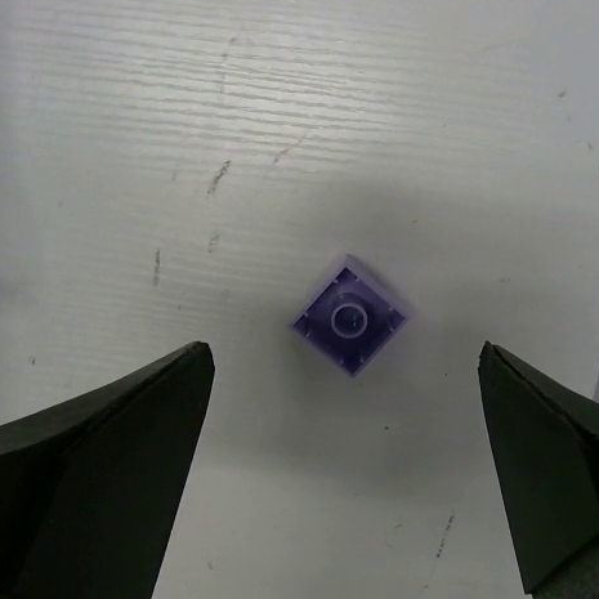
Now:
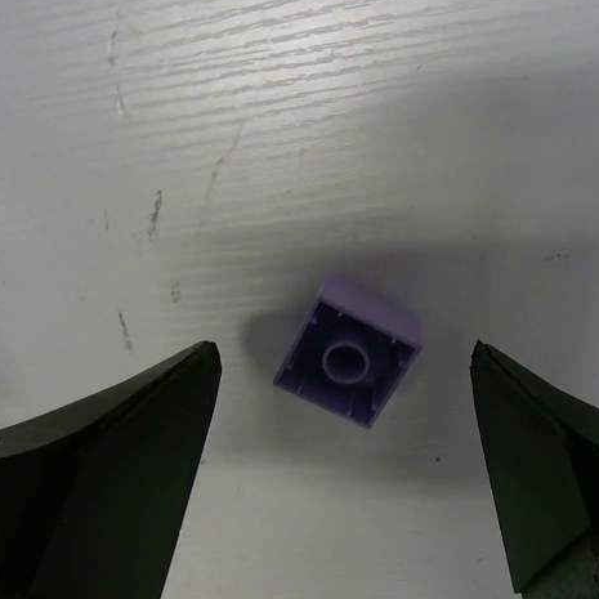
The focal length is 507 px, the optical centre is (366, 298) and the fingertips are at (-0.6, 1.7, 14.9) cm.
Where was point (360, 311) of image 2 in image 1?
[370, 281]
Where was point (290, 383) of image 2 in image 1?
[302, 328]
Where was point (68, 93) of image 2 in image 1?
[181, 69]
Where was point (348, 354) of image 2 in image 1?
[352, 314]
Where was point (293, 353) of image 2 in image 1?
[311, 305]
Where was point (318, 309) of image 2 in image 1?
[341, 273]
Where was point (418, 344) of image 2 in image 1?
[407, 315]
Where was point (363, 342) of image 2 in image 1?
[365, 306]
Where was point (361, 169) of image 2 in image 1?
[386, 183]
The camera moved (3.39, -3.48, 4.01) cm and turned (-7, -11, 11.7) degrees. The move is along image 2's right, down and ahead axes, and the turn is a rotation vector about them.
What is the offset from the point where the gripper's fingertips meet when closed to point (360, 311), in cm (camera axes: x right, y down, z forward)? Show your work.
In image 1: (370, 281)
Lens distortion: small
Corrected for the turn = (370, 281) rotated by (7, 11, -11.7) degrees = (459, 207)
Parallax in y = 207 - 311 = -104 px
Pixels from centre = 207 - 298 = -91 px
Depth = (focal length * move down - pixels from centre * move ahead) / parallax = (507 * (-3.48) - (-91) * 4.01) / (-104) = (-1764.36 - (-364.91)) / (-104) = -1399.45 / (-104) = 13.5 cm
Right of the camera = (x - centre x) * depth / focal length = (360 - 366) * 13.5 / 507 = -0.2 cm
Down from the camera = (y - centre y) * depth / focal length = (311 - 298) * 13.5 / 507 = 0.3 cm
Offset = (right, down, depth) - fingertips = (-0.2, 0.3, 13.5) - (-0.6, 1.7, 14.9) = (0.4, -1.4, -1.4) cm
Between the fingers? no
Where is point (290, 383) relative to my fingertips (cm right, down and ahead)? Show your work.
In image 1: (302, 328)
Lens distortion: small
Corrected for the turn = (302, 328) rotated by (7, 11, -11.7) degrees = (400, 269)
Parallax in y = 269 - 383 = -114 px
Pixels from centre = 269 - 298 = -29 px
Depth = (focal length * move down - pixels from centre * move ahead) / parallax = (507 * (-3.48) - (-29) * 4.01) / (-114) = (-1764.36 - (-116.29)) / (-114) = -1648.07 / (-114) = 14.5 cm
Right of the camera = (x - centre x) * depth / focal length = (290 - 366) * 14.5 / 507 = -2.2 cm
Down from the camera = (y - centre y) * depth / focal length = (383 - 298) * 14.5 / 507 = 2.4 cm
Offset = (right, down, depth) - fingertips = (-2.2, 2.4, 14.5) - (-0.6, 1.7, 14.9) = (-1.6, 0.7, -0.4) cm
Between the fingers? yes
